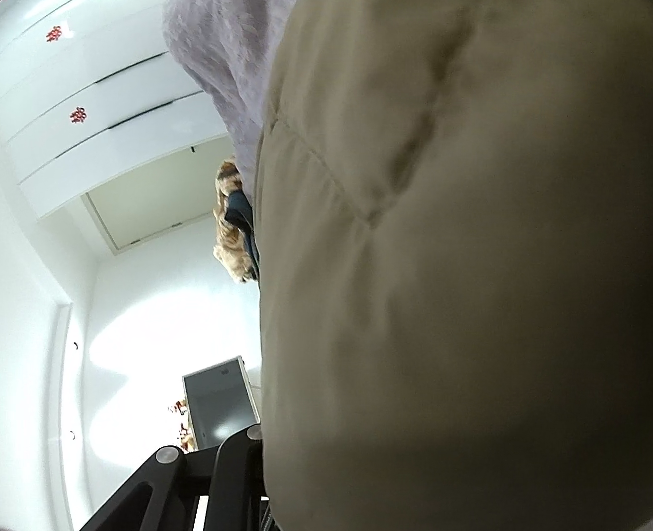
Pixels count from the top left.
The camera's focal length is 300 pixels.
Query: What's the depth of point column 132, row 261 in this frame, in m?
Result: 2.463
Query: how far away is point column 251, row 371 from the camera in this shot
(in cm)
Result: 173.2
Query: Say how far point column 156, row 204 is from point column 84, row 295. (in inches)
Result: 42.1
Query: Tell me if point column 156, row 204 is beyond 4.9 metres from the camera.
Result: nope
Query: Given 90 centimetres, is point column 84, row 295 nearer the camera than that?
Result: nope
